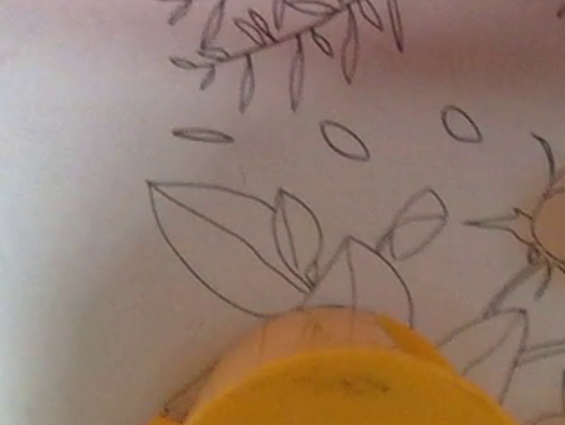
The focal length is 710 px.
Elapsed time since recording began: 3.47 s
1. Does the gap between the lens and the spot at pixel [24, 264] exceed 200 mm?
no
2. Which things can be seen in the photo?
A white surface with dark line drawings of leaves and a leafy sprig, a rounded yellow object, and part of a round orange-tan shape with dark lines around it.
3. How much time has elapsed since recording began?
3.47 seconds
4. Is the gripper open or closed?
It can't be told from this photo, as no gripper jaws are clearly visible.
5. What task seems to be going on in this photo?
Unclear, possibly drawing or handling paper
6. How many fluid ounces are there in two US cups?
There are 16 US fluid ounces in two US cups.
